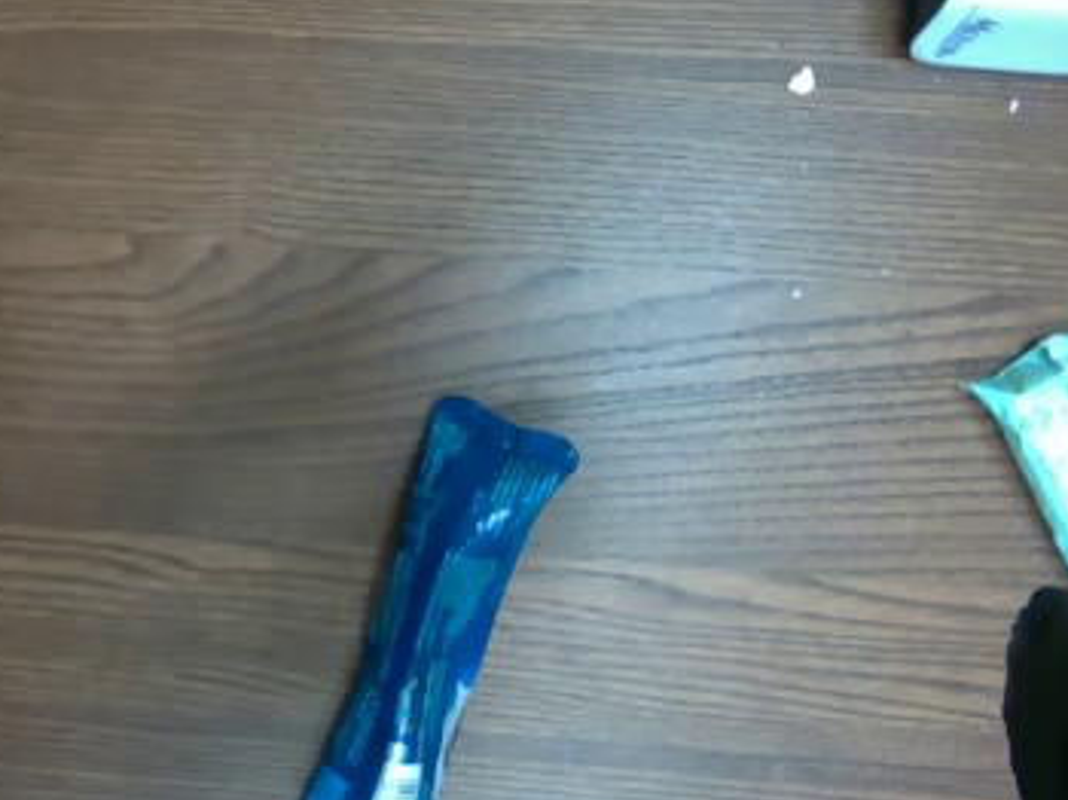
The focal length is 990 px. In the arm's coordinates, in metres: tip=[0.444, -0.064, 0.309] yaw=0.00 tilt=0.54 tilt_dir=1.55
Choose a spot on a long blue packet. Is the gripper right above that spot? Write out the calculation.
Long blue packet: pixel (498, 468)
Going straight down, the gripper lands at: (458, 447)
Offset right in the image ≈ 0.016 m
Offset up in the image ≈ -0.007 m
Image right, in the arm's axes = (cos(yaw), sin(yaw)) = (cos(0.00), sin(0.00)) = (1.000, 0.000)
Image up, in the arm's axes = (-sin(yaw), cos(yaw)) = (0.000, 1.000)
Move = offset right × image right + offset up × image up = 0.016 × (1.000, 0.000) + (-0.007) × (0.000, 1.000) = (0.016, -0.007) m
New position = tip + move = (0.444, -0.064) + (0.016, -0.007) = (0.460, -0.071) m
Distance to move = √(0.016² + (-0.007)²) = 0.017 m
Lined up (within 0.02 m)? 0.017 < 0.02, so yes
